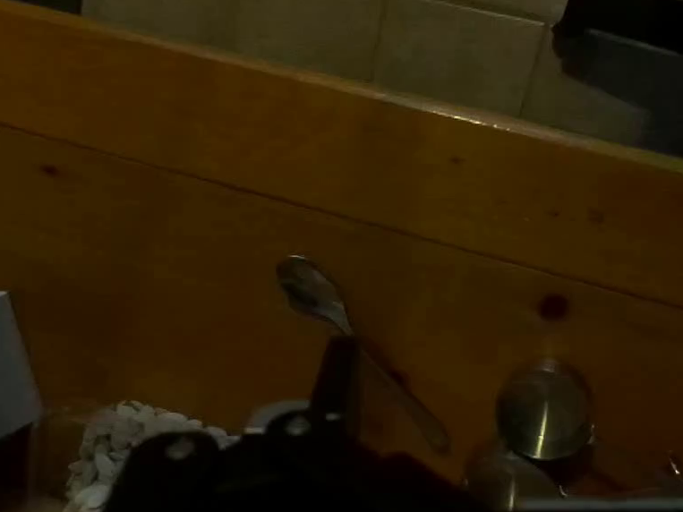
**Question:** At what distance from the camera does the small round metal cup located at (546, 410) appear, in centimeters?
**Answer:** approximately 39.4 centimeters

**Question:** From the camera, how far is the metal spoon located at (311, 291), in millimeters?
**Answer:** approximately 451 millimeters

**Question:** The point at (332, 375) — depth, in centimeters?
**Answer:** approximately 13.7 centimeters

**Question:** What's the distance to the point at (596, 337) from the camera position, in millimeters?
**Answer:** approximately 405 millimeters

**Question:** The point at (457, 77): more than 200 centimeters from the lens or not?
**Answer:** no

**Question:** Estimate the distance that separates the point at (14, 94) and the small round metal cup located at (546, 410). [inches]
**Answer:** approximately 17.2 inches

